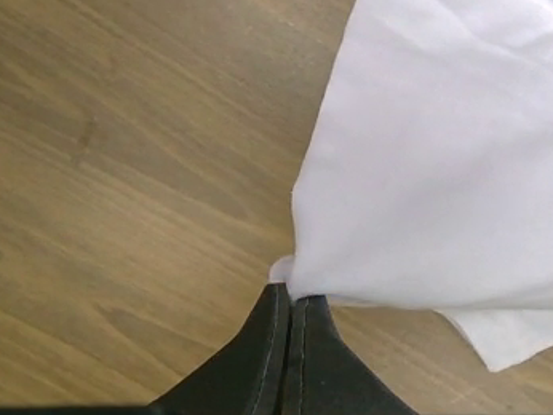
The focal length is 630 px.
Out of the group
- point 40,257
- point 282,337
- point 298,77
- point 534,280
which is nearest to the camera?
point 282,337

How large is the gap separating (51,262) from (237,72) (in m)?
0.121

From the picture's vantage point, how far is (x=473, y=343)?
0.897ft

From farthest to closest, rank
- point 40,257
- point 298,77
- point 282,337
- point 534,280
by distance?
point 40,257 → point 298,77 → point 534,280 → point 282,337

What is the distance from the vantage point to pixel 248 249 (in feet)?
0.924

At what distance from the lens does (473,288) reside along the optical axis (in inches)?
9.92

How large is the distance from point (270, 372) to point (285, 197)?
187mm

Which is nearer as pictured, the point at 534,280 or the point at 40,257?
the point at 534,280

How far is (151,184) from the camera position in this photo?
0.283 metres

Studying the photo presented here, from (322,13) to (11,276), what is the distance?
183 millimetres

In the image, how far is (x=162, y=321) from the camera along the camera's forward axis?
0.952 feet

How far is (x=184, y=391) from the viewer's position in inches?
3.40

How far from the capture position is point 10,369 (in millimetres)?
301

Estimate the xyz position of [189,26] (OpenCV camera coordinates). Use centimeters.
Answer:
(-3.7, -7.7, 27.2)

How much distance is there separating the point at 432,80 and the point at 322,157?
56 mm

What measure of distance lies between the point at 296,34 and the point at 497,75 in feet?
0.283

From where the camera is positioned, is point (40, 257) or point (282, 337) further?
point (40, 257)

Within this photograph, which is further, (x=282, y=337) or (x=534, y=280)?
(x=534, y=280)

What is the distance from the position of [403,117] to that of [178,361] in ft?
0.494

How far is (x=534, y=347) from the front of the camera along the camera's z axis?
270mm

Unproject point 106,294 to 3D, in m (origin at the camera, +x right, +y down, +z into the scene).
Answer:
(-0.077, 0.040, 0.291)

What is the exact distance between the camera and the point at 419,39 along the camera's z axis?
259mm

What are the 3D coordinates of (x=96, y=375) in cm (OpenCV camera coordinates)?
(-8.4, 7.9, 29.7)
